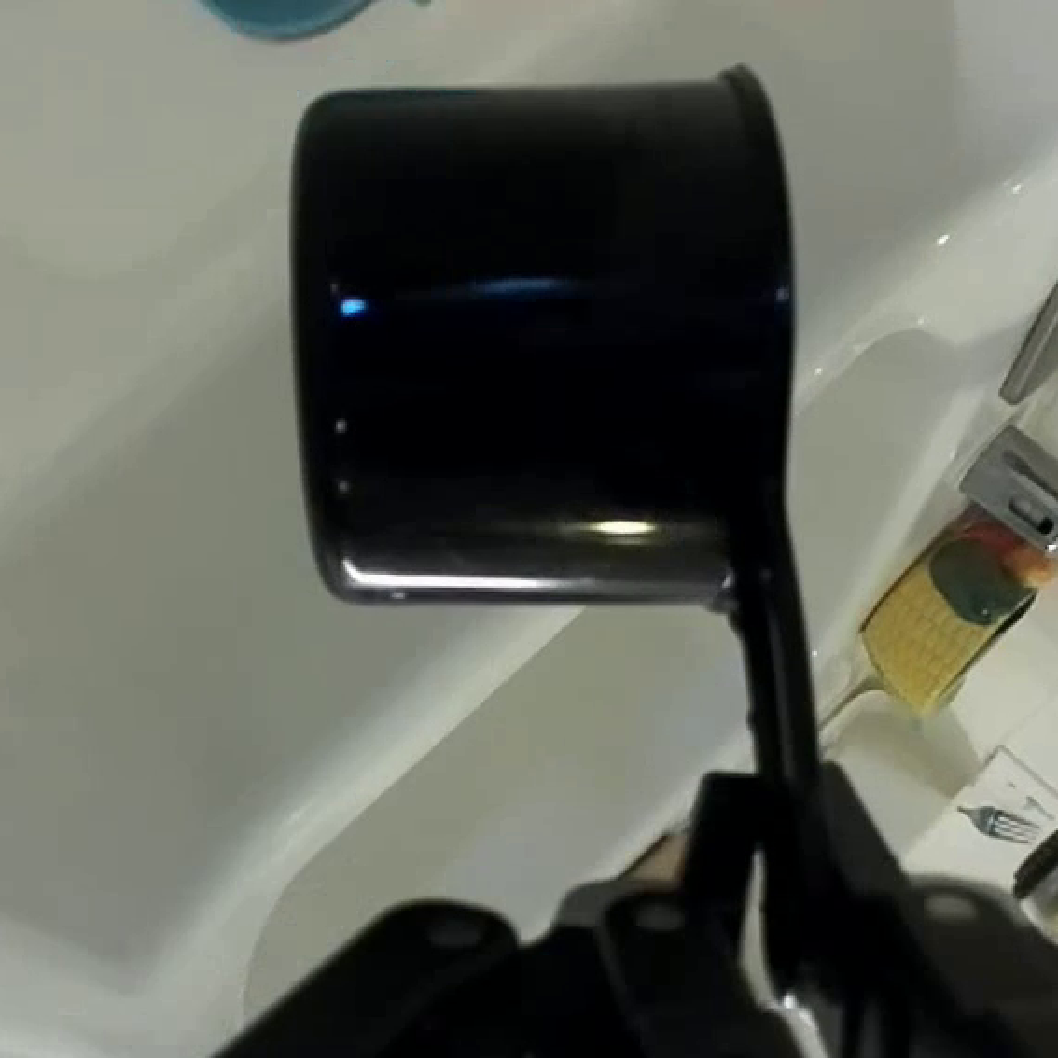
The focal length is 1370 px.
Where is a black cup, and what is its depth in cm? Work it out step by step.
Position in the image: (543, 277)
Opposite edges: (542, 90), (542, 599)
Size in pixels = 599 - 90 = 509 px
Physical size: about 5.8 cm
Depth = focal length * physical size / size in pixels = 1370 * 5.8 / 509 = 15.6 cm
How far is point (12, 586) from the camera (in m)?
0.464
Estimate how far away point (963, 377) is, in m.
0.616
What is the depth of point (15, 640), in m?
0.456
